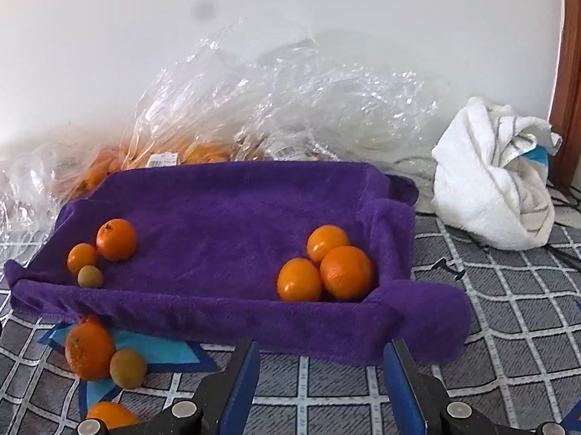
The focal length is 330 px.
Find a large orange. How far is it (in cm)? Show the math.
Location: (346, 267)
Edge pixels: (320, 273), (373, 273)
Apparent size = 373 - 320 = 53 px
Actual size ≈ 3.8 cm
Distance from the camera = focal length * actual size / apparent size = 330 * 3.8 / 53 = 23.7 cm
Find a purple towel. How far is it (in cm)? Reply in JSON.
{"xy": [218, 229], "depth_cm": 31.3}
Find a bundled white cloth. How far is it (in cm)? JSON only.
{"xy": [491, 159], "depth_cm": 27.8}
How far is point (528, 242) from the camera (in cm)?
26.1
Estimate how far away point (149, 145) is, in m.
0.404
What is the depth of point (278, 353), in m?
0.213
